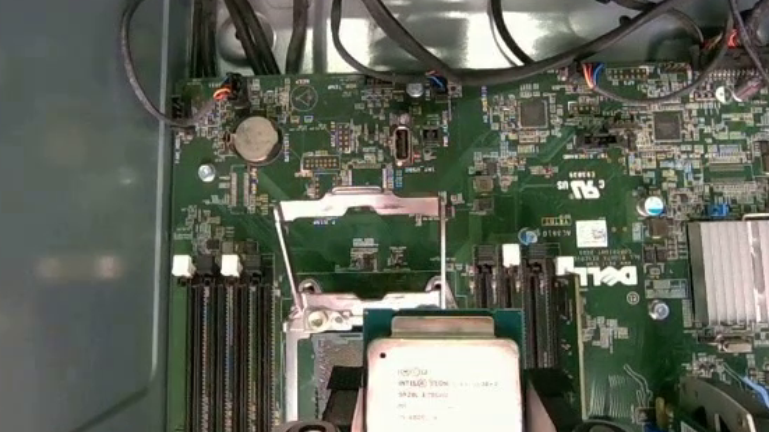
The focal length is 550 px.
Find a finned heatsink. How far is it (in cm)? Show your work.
Pixel: (752, 272)
Edge pixels: (752, 220), (755, 322)
Apparent size = √((755 - 752)² + (322 - 220)²) = 102 px
True size ≈ 4.1 cm
Distance from the camera = focal length · true size / apparent size = 550 · 4.1 / 102 = 22.1 cm
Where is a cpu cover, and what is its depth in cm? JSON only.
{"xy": [363, 208], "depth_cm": 24.3}
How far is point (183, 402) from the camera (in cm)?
23.4
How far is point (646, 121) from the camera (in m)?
0.242
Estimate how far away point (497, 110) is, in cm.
24.6
